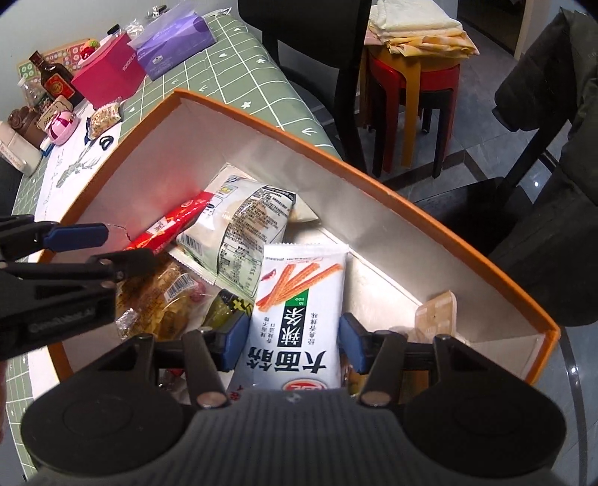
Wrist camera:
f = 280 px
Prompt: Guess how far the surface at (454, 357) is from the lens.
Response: 2.9 inches

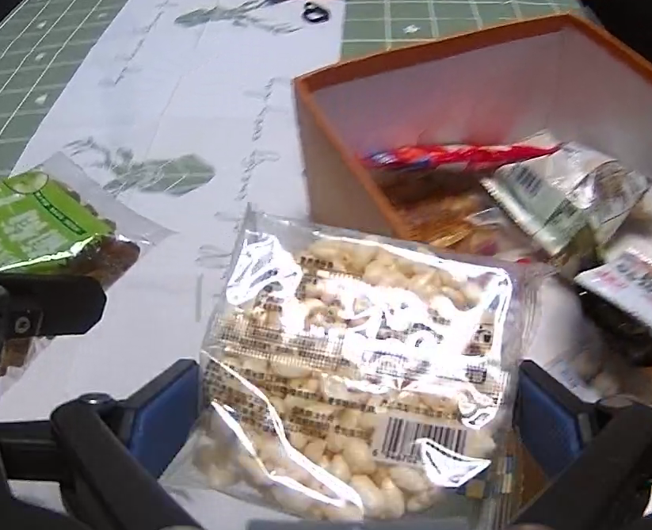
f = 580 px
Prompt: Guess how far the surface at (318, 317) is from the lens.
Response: 5.4 inches

